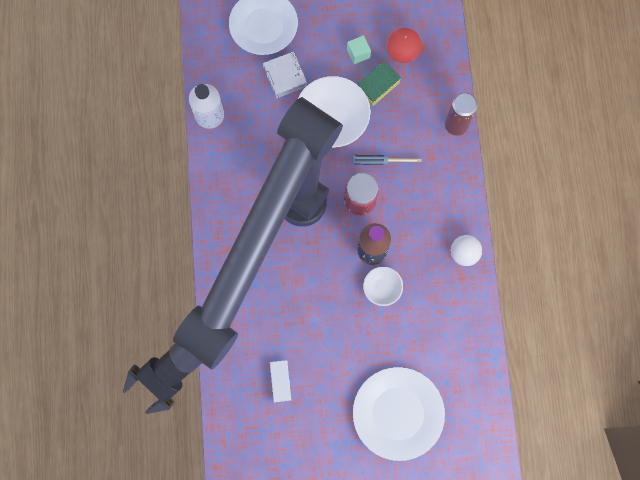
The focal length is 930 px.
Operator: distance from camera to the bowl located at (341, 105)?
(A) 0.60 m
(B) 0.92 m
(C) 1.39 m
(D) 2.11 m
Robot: D
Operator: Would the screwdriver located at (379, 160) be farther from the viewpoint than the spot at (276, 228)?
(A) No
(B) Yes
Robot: B
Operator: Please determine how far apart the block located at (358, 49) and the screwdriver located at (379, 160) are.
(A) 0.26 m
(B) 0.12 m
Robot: A
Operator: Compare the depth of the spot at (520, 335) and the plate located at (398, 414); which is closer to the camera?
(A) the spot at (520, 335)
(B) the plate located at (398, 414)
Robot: B
